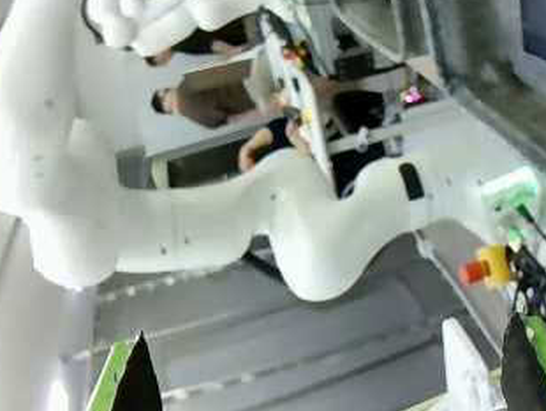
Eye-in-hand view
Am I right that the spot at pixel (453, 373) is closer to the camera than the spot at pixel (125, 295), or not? yes
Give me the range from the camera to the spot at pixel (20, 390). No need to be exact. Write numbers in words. three hundred twenty-four centimetres
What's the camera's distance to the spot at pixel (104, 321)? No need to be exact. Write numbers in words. four hundred sixty-six centimetres
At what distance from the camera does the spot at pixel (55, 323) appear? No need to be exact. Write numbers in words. four hundred eight centimetres
